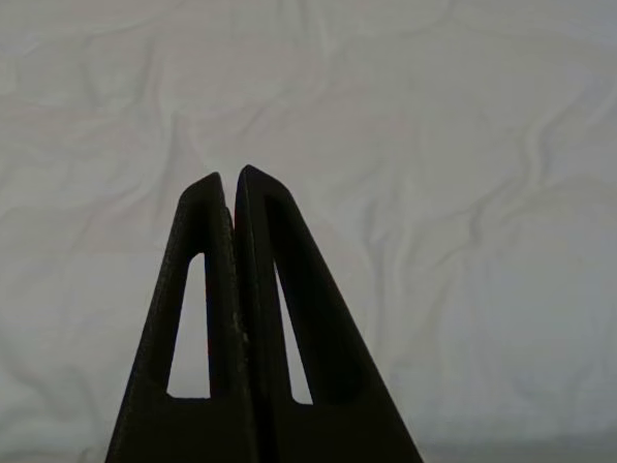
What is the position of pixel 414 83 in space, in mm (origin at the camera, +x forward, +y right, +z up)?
(649, 94, 138)

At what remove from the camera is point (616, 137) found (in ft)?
2.01

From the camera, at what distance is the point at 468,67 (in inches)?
26.65

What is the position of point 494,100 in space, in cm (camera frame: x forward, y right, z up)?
(64.0, 16.1, 11.7)

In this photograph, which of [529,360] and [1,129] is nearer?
[529,360]

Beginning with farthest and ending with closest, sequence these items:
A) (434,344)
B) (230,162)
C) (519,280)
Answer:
(230,162)
(519,280)
(434,344)

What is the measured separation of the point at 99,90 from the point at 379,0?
0.35m

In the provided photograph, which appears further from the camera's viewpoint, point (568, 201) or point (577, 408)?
point (568, 201)

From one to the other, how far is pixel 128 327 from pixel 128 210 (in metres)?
0.11

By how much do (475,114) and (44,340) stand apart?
1.364 ft

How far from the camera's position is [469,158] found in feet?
1.87

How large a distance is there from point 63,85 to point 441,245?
36.0cm

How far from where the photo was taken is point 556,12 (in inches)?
30.67

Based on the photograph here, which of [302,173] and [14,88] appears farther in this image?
[14,88]

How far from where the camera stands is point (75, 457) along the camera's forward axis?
380 millimetres

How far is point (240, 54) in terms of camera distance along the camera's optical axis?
2.162 feet

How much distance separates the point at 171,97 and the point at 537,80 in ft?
1.12

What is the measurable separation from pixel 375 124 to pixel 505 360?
0.23 metres

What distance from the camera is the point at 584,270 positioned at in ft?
1.63

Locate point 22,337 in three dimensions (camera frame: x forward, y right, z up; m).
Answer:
(0.391, -0.177, -0.066)

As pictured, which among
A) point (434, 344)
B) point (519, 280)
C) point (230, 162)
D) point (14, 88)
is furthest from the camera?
point (14, 88)

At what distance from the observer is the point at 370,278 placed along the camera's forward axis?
1.526 feet

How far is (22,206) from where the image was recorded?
0.47m
